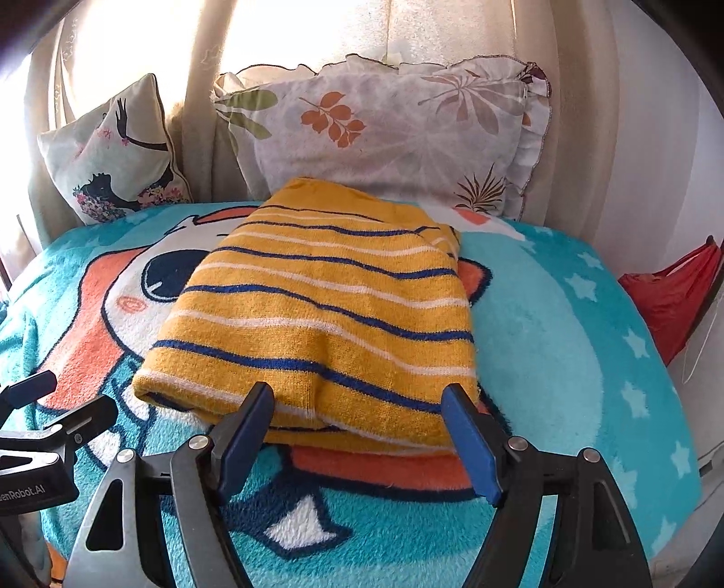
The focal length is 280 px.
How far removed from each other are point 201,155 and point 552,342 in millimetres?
567

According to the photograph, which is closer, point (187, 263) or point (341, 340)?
point (341, 340)

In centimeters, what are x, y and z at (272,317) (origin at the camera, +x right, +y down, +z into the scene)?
(-4.3, 0.4, 13.6)

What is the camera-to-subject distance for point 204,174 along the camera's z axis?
407 millimetres

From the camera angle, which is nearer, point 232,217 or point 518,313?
point 518,313

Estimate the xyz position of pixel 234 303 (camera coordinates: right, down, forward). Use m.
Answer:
(-0.069, -0.004, 0.145)

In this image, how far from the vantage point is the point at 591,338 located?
209mm

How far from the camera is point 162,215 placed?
36.9 cm

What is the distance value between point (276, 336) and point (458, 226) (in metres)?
0.294

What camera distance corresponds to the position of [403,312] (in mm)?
157

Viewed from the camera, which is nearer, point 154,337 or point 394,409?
point 394,409

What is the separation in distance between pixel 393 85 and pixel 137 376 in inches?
15.38

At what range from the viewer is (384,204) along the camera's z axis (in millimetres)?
300

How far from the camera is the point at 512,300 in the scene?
0.791 feet

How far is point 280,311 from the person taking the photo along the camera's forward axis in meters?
0.138

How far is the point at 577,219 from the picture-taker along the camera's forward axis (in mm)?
373
